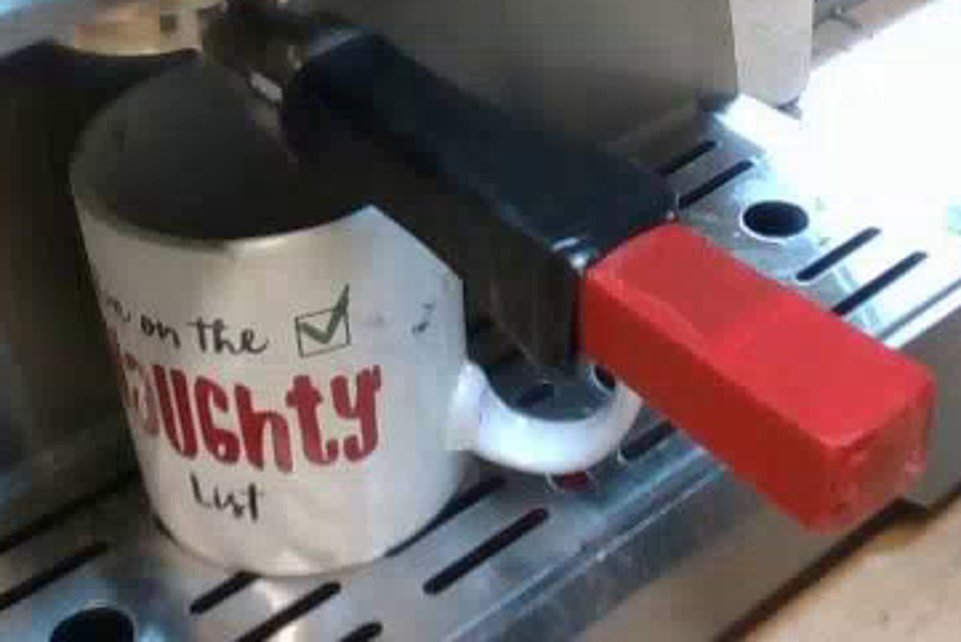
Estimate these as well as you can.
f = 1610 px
Operator: Suppose the picture is spun 180°: on which side of the red block at (783, 390) does the white mug land, left or right?
Robot: right
Operator: If this picture were rotated 180 degrees, would the red block at (783, 390) end up to the right or left of the white mug?
Robot: left
Operator: If a robot cleared objects in order of distance from the camera, farthest first, would the white mug be cleared before the red block at (783, 390)?
Robot: yes
